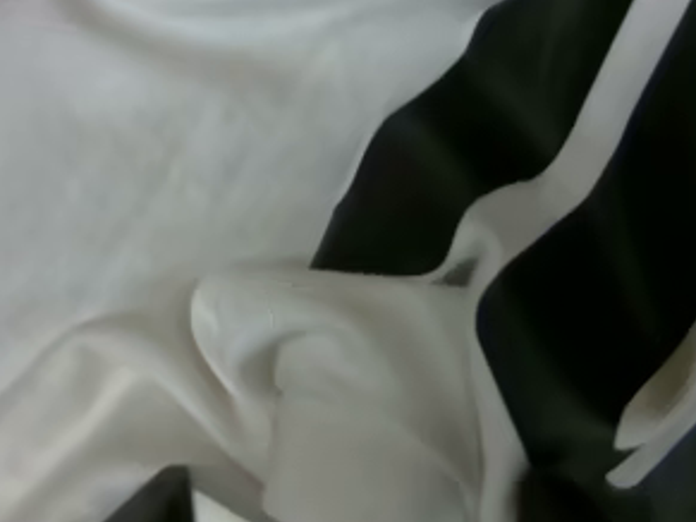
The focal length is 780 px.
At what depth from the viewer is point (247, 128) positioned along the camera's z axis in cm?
13.7

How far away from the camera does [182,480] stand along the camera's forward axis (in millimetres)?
91

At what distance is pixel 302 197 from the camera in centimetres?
14.1

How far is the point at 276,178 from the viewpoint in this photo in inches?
5.48

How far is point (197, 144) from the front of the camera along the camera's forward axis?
138 mm

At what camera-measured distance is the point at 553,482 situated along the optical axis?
0.287 feet

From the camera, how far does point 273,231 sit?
14.2cm

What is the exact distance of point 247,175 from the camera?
0.139 metres
